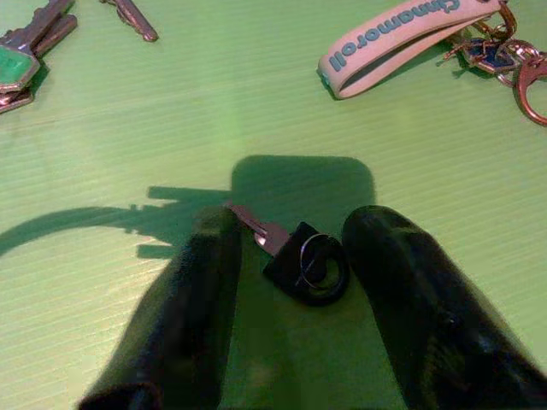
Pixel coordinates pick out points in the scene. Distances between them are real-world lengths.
1. What distance is there between the spot at pixel 355,95 and the spot at pixel 410,71?
1.1 inches
2. The spot at pixel 316,55 is how far from the camera?
5.1 inches
3. For the log: distance between the spot at pixel 145,80 and the spot at pixel 316,55?
2.5 inches
4. Where along the depth axis is the spot at pixel 145,80, counting from the camera?
4.7 inches
5. Are the camera and the spot at pixel 55,304 more than 6.2 inches apart? (Y/N)
N
6. How far is the spot at pixel 28,43 from where the picture was taken?
4.5 inches
7. how far apart the spot at pixel 55,304 and the spot at pixel 16,16
4.1 inches
